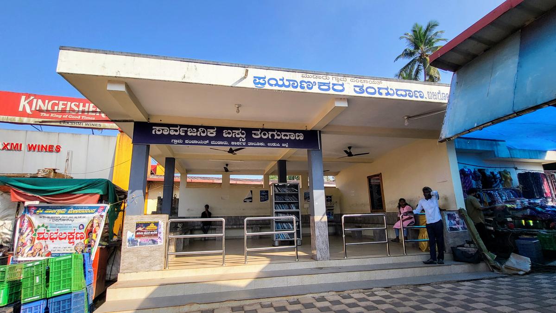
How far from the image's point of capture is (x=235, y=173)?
41.0 feet

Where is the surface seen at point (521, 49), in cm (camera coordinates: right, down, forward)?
(276, -121, 307)

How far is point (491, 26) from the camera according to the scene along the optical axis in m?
3.23

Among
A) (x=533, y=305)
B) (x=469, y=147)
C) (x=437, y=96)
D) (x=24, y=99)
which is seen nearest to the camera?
(x=533, y=305)

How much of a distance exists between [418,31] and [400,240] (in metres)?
18.0

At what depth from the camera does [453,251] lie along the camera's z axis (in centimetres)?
593

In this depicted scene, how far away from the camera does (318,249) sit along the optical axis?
550cm

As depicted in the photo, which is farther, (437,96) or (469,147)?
(469,147)

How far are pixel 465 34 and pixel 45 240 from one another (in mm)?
7419

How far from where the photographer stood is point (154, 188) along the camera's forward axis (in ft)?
57.0

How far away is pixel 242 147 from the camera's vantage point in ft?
19.8

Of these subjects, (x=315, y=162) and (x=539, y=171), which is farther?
(x=539, y=171)

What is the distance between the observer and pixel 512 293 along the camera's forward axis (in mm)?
4086

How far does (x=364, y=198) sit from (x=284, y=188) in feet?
12.9

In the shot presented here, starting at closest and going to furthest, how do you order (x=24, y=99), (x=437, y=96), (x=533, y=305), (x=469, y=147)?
(x=533, y=305) → (x=437, y=96) → (x=469, y=147) → (x=24, y=99)

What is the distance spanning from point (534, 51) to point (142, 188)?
19.9 feet

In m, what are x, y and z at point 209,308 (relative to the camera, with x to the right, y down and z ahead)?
(-0.96, 2.14, 3.81)

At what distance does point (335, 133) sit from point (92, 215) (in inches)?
213

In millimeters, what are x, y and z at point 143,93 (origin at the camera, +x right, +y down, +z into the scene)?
(-2364, -1102, 4766)

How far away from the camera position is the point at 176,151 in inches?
328

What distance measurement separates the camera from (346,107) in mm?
5344

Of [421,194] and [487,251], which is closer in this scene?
[487,251]

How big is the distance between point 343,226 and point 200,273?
2.88m
